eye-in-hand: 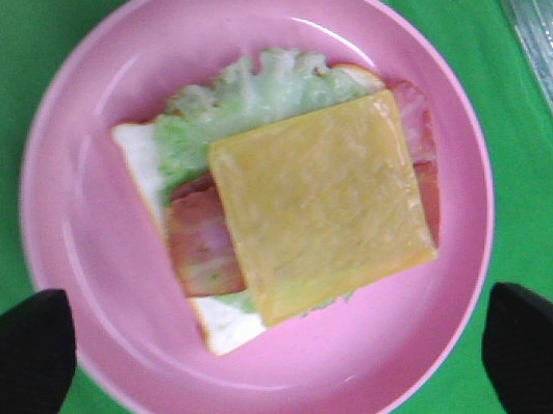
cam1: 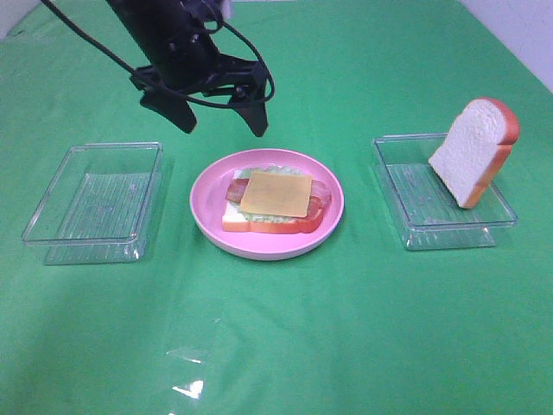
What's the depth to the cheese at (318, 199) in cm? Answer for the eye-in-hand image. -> ~21.7 cm
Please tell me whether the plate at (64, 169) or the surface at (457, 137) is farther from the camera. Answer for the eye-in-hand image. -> The surface at (457, 137)
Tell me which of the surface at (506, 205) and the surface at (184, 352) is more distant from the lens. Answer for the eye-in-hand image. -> The surface at (506, 205)
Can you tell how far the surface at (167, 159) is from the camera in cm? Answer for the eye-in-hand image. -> ~20.9 cm
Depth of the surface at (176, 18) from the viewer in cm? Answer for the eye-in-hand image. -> ~21.2 cm
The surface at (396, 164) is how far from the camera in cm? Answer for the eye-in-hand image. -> ~22.6 cm
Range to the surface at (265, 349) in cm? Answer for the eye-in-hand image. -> ~24.9 cm
